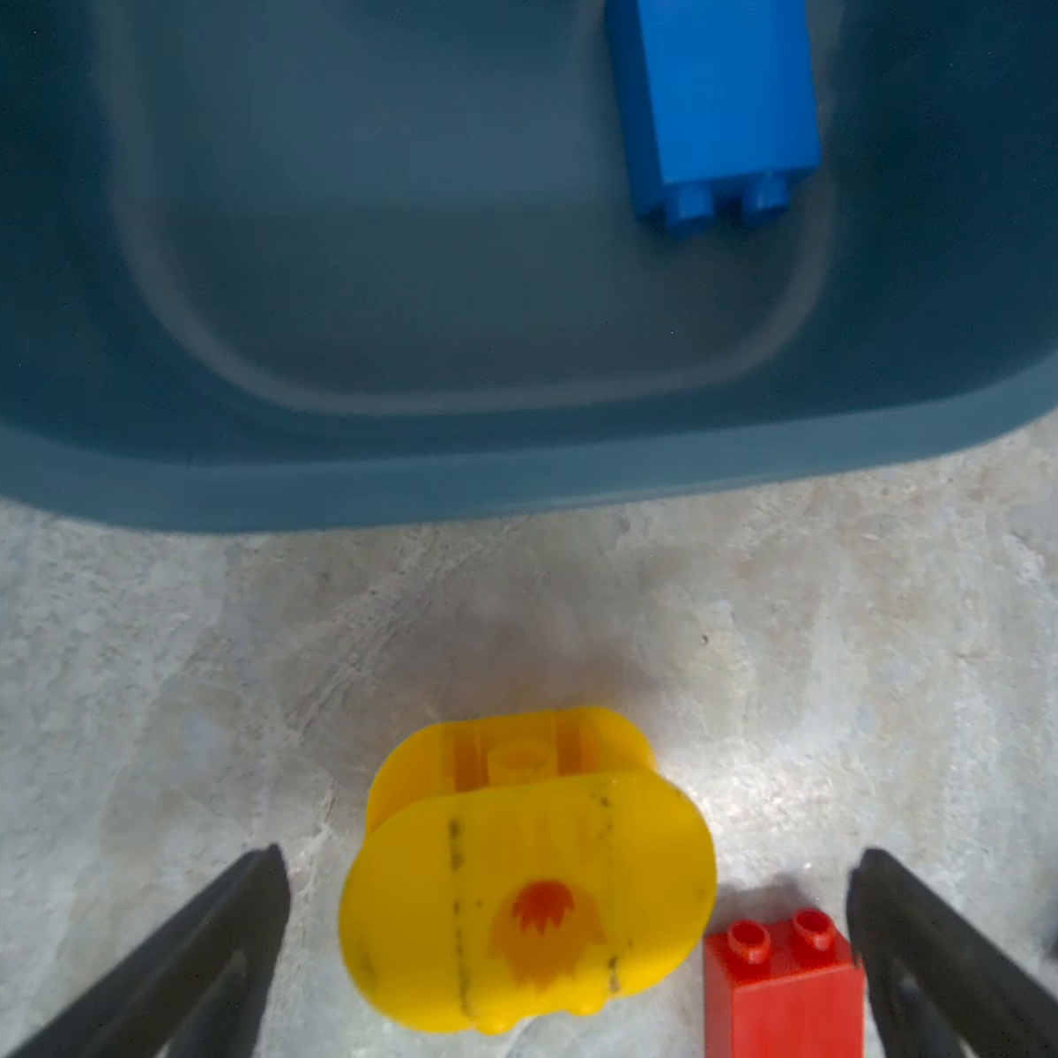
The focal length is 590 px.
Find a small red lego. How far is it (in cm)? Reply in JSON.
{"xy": [782, 975], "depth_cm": 12.9}
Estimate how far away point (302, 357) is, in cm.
10.9
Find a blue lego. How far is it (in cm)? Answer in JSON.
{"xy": [711, 60], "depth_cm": 10.4}
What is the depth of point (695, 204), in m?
0.110
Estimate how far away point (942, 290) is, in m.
0.095
